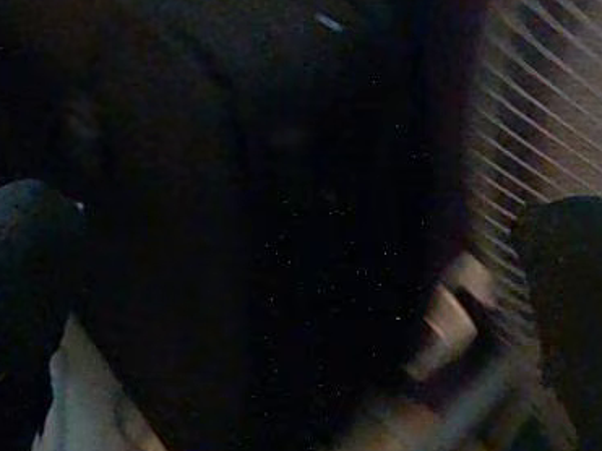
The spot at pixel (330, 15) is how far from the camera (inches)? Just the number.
19.8
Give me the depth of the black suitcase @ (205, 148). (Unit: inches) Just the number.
18.4
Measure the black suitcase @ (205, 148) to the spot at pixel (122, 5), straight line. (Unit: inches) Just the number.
4.8
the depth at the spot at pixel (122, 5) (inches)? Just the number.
18.2
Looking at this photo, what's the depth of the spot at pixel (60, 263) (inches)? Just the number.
3.3
